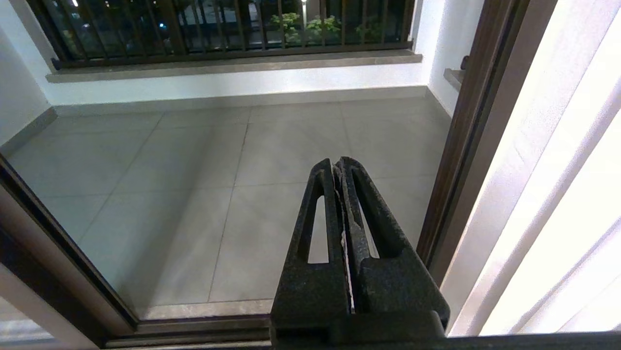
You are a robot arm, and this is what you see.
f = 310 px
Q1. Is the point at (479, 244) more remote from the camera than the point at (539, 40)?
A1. Yes.

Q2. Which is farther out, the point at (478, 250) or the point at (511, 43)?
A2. point at (478, 250)

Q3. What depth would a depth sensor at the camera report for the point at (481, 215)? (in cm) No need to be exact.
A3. 45

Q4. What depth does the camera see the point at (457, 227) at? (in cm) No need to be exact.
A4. 51

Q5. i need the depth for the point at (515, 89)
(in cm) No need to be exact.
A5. 35

